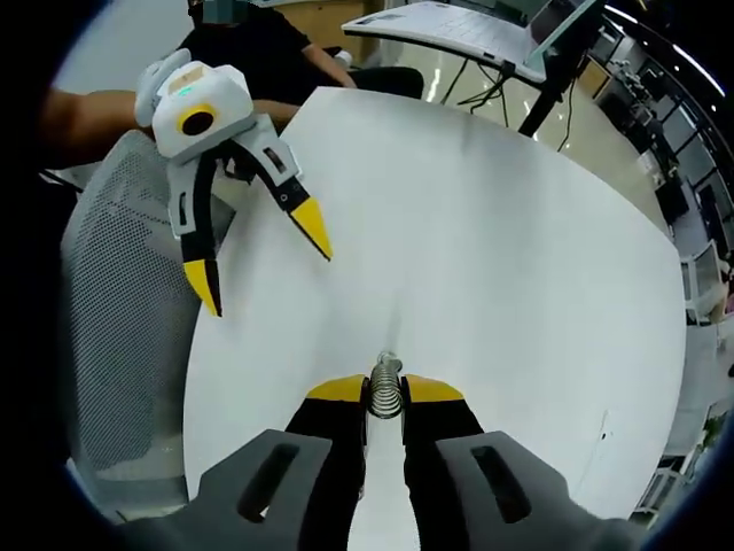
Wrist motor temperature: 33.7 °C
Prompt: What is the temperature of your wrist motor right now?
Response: 33.7 °C

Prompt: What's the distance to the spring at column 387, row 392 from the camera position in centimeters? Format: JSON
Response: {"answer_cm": 10.6}

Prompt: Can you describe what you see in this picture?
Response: My yellow-tipped gripper is holding a metal spring over a white table, with a second similar gripper, a mesh chair and a person in dark clothes on the left, and an office-like room behind.

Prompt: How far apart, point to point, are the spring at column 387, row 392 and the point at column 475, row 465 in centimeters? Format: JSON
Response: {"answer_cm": 6.7}

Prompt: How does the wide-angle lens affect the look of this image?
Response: It gives a curved, fisheye distortion with dark corners.

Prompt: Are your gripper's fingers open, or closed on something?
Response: Closed on something

